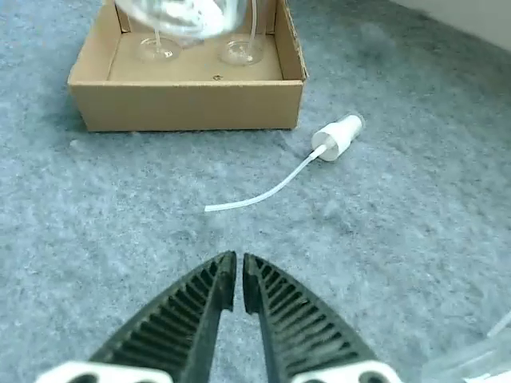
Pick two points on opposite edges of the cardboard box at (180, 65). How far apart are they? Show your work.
Physical size ≈ 15.4 cm
Opposite edges: (72, 67), (303, 64)
Size in pixels = sqrt((303 - 72)^2 + (67 - 64)^2) = 231 px
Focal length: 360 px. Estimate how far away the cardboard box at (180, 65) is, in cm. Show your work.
Depth = focal length * physical size / size in pixels = 360 * 15.4 / 231 = 24.0 cm
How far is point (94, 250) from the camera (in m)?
0.200
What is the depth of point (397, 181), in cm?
24.8
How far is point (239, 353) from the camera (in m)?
0.171
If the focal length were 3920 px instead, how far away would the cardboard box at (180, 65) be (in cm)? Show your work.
Depth = focal length * physical size / size in pixels = 3920 * 15.4 / 231 = 261.3 cm
